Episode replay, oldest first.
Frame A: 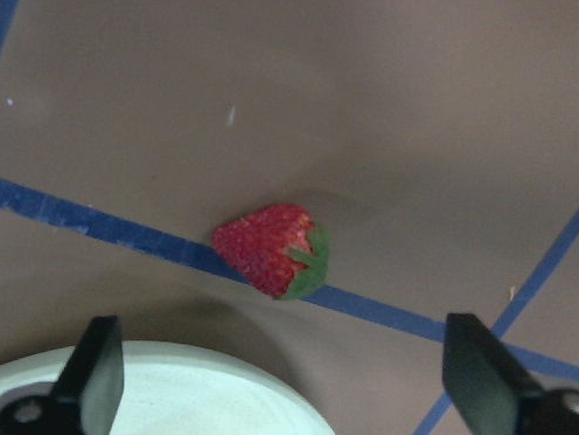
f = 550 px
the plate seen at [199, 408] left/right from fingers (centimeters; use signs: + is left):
+2.9
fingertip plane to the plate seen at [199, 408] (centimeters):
3.9
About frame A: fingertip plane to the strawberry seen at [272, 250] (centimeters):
1.2
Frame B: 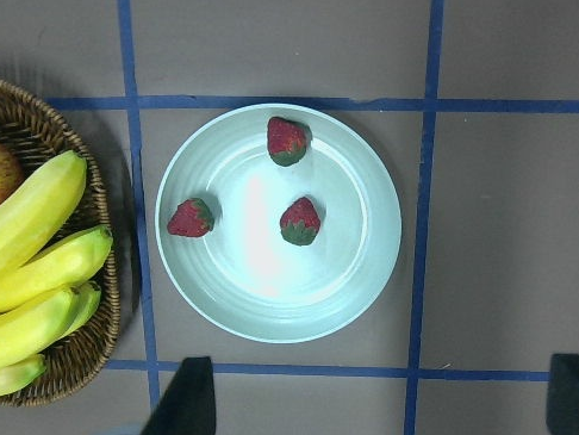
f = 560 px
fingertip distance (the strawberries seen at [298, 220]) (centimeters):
28.0
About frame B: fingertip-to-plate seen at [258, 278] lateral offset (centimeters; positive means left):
+8.8
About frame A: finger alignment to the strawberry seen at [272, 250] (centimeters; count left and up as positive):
+0.3, +1.8
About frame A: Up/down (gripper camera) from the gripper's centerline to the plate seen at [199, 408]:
down
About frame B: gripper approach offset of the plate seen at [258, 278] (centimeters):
30.7
